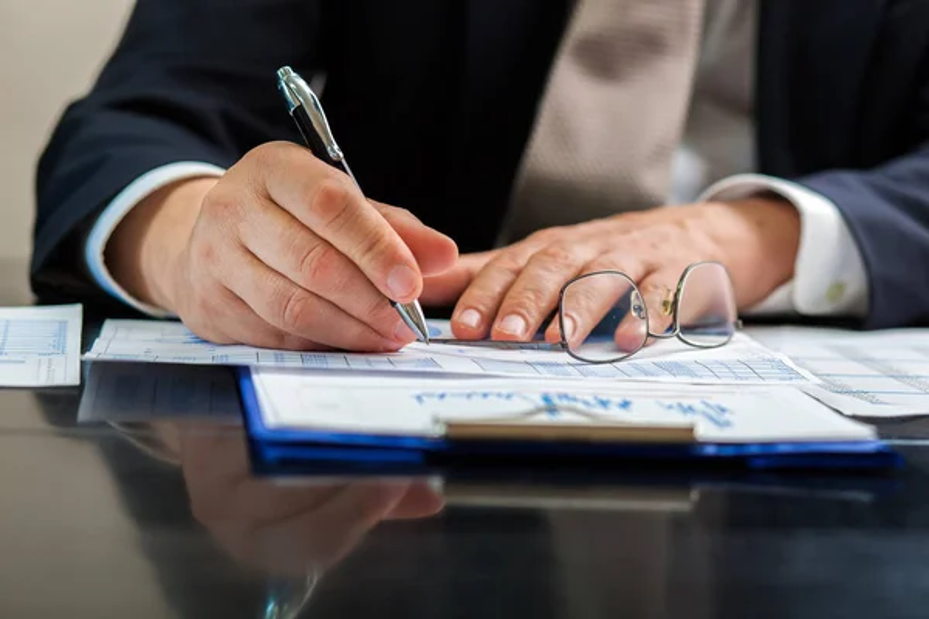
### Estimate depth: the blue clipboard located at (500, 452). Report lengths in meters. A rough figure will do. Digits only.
0.58

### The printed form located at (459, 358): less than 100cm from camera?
Yes

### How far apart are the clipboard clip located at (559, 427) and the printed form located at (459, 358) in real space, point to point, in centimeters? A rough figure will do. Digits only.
13

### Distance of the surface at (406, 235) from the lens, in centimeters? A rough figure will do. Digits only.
69

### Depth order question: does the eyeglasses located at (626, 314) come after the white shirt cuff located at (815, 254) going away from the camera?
No

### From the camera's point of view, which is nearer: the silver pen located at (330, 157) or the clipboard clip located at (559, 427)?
clipboard clip

